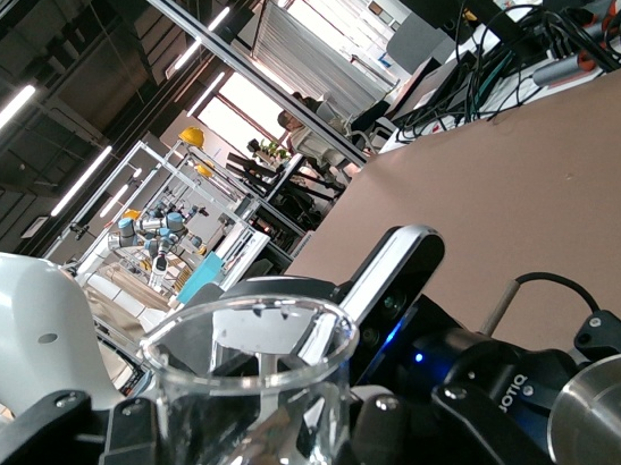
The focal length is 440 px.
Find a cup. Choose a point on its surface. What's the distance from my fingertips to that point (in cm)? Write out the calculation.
Where the fingertips would meet: at (271, 361), depth ≈ 16.4 cm
Cup: at (250, 369), depth ≈ 13.2 cm
Forward = object depth − fingertip depth = 13.2 − 16.4 = -3.2 cm
Right of the fingertips ≈ -0.4 cm
Down from the fingertips ≈ -0.9 cm
Straight-line distance = √(forward² + right² + down²) = √((-3.2)² + (-0.4)² + (-0.9)²) = 3.3 cm
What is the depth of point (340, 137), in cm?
139.1
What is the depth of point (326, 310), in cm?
13.7
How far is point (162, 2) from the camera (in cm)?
129.4
